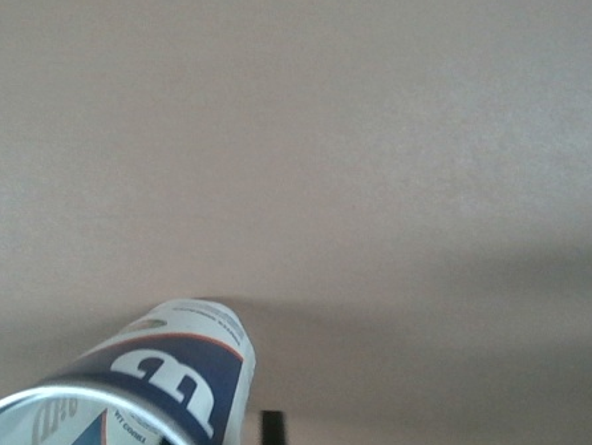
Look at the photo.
How far is the spot at pixel (475, 409) from me, looking through this camera? [cm]
32.7
How far does the camera sit from the spot at pixel (377, 27)? [cm]
33.4
At what distance from the camera does the spot at pixel (400, 324) appear? [cm]
32.7
Range to the spot at pixel (47, 114)? [cm]
32.2
how far between the spot at pixel (47, 114) and the spot at pixel (539, 52)
[cm]
31.1
is the camera less than 20 centimeters away from the spot at pixel (539, 52)
Return a boolean.
false
How far from the camera would you say the spot at pixel (313, 259) is? [cm]
32.6
So how far away from us is the spot at pixel (336, 69) in this picture? [cm]
33.2
